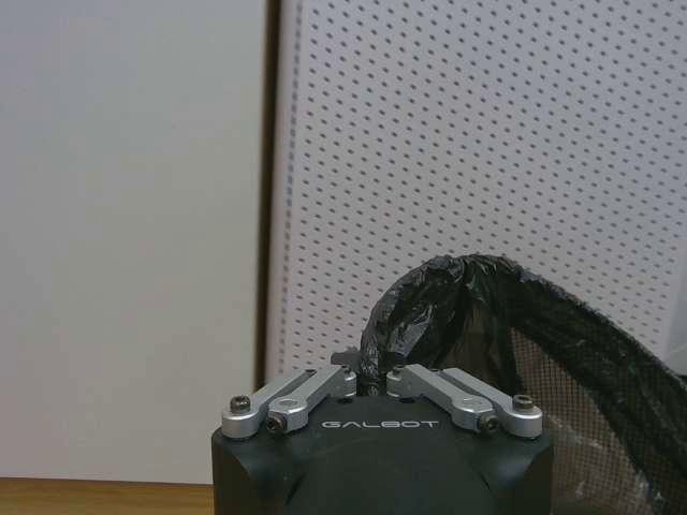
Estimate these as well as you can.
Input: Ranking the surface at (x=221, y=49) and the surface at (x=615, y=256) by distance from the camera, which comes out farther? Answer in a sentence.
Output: The surface at (x=615, y=256) is more distant.
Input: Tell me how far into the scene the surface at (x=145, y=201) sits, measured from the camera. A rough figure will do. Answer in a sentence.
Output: It's 0.53 meters away.
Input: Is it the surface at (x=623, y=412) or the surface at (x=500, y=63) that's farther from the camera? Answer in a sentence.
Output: It's the surface at (x=500, y=63).
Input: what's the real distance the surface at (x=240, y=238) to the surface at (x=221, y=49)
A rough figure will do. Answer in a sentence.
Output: It's about 0.23 meters.
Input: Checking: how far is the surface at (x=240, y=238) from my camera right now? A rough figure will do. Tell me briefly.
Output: About 0.55 meters.
